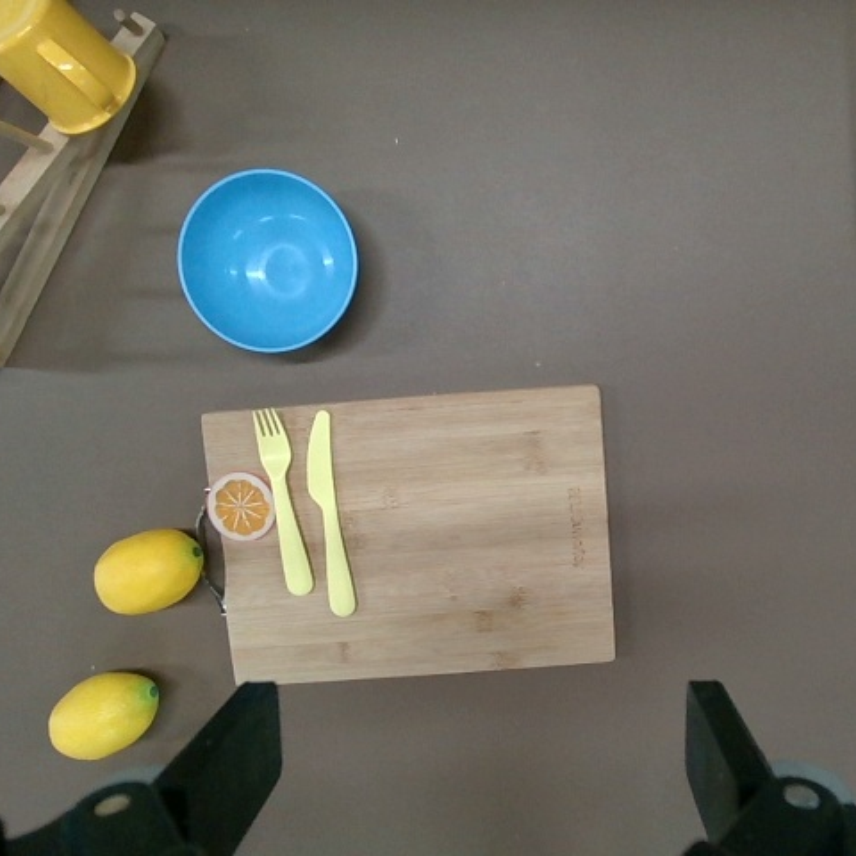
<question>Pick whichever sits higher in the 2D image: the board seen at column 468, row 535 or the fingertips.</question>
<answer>The board seen at column 468, row 535</answer>
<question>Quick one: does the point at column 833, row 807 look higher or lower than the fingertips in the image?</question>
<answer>Lower</answer>
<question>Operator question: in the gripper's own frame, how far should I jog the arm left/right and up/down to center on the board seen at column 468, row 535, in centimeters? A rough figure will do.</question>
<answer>Left 4 centimeters, down 6 centimeters</answer>
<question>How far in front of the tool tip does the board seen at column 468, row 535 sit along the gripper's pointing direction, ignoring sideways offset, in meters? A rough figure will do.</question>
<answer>0.41 meters</answer>
